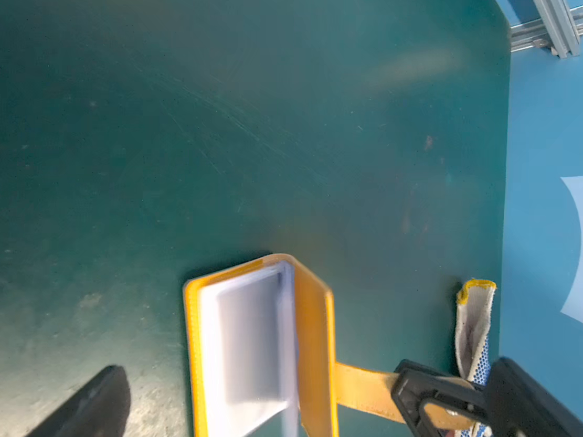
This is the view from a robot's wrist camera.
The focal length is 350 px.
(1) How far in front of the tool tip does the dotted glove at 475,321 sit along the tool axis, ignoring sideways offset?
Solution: That'd be 0.272 m.
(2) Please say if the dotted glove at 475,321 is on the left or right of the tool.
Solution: Looks like right.
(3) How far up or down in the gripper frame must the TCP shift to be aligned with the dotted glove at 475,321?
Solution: It's 0.275 m down.
